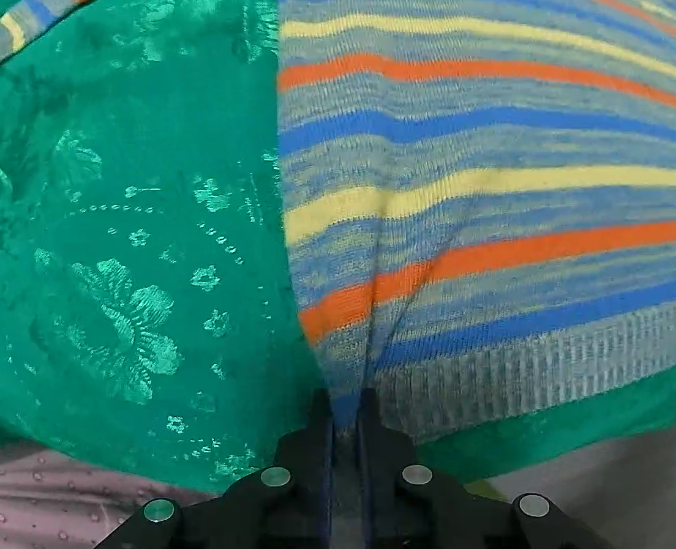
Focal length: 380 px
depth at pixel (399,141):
122 millimeters
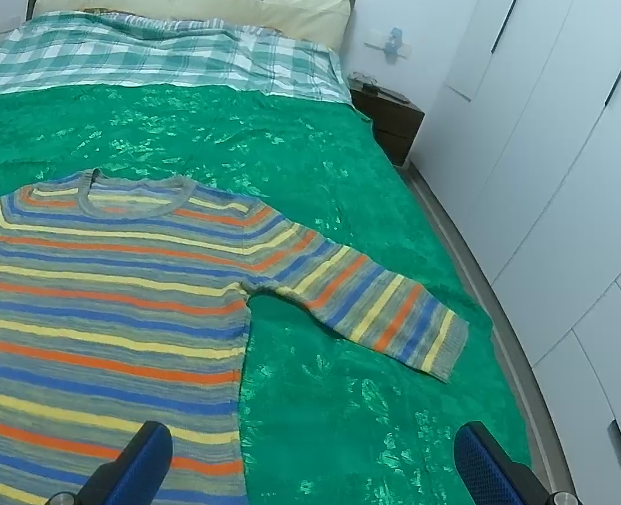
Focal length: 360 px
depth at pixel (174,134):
663 millimeters
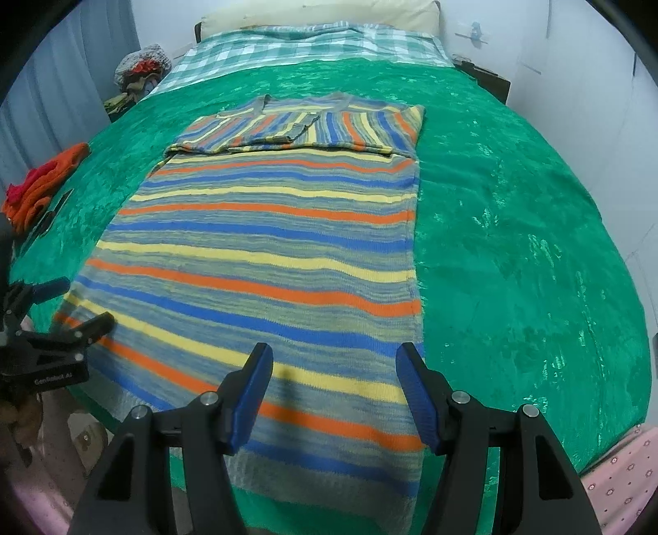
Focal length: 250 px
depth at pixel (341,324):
154 millimeters
